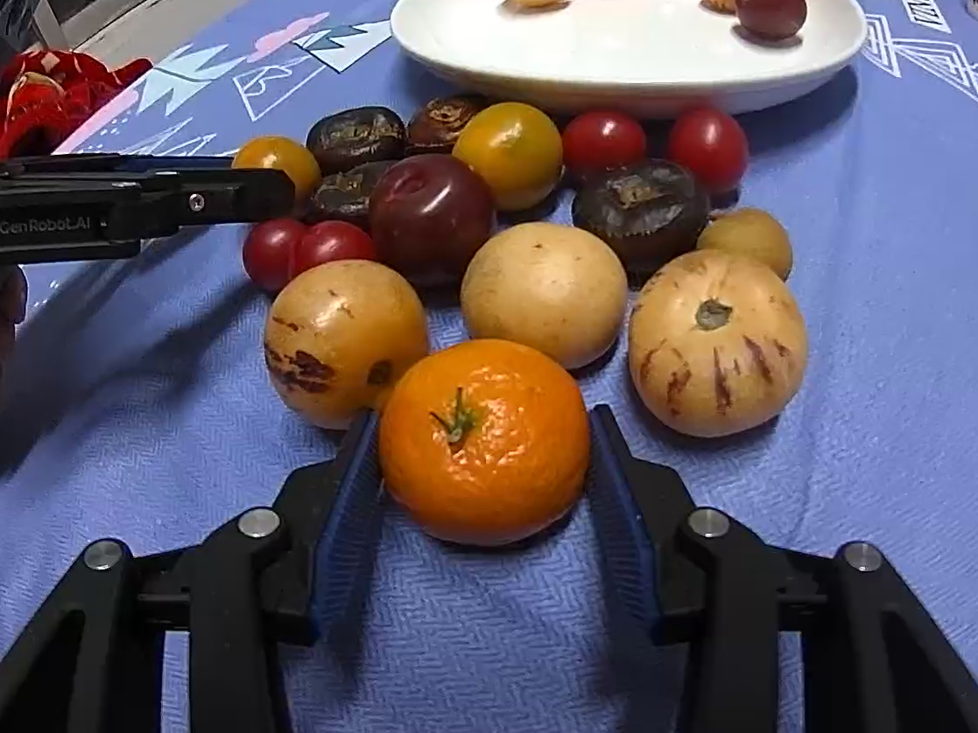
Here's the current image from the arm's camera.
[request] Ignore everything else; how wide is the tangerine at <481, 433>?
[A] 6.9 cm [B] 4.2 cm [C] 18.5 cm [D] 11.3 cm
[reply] B
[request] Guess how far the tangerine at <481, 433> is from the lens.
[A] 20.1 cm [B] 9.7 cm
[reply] B
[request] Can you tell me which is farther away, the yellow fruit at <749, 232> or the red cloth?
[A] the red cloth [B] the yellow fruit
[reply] A
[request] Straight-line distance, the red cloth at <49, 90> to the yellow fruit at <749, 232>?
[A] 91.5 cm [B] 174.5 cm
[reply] A
